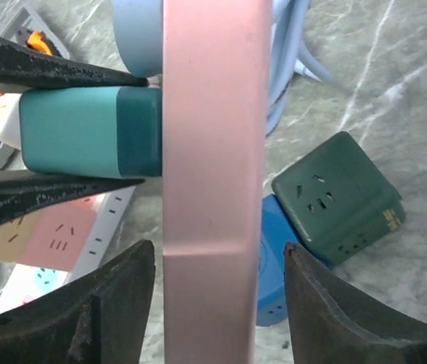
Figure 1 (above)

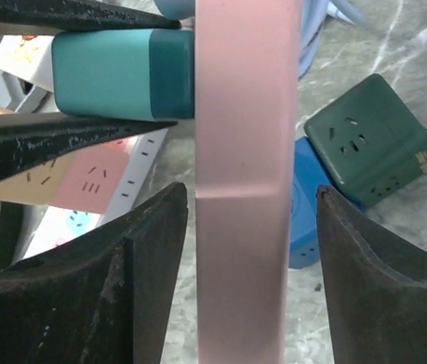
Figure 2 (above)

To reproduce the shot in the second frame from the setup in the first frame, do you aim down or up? Down.
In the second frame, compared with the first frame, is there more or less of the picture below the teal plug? More.
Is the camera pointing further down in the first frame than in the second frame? No.
